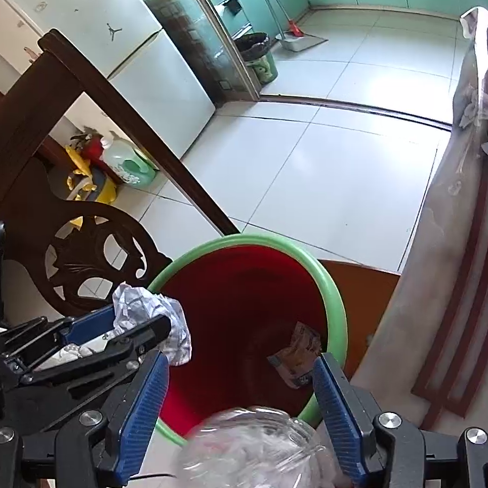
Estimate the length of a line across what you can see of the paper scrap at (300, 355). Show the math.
True size ≈ 9.5 cm
Edges: (281, 378), (319, 334)
Size in pixels = √((319 − 281)² + (378 − 334)²) = 58 px
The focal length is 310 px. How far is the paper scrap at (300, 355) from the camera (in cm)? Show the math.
Depth = focal length × true size ÷ size in pixels = 310 × 9.5 ÷ 58 = 50.8 cm
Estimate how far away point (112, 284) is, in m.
0.421
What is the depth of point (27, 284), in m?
1.797
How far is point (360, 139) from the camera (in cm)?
114.2
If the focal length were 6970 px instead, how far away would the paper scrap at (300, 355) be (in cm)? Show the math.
Depth = focal length × true size ÷ size in pixels = 6970 × 9.5 ÷ 58 = 1141.6 cm
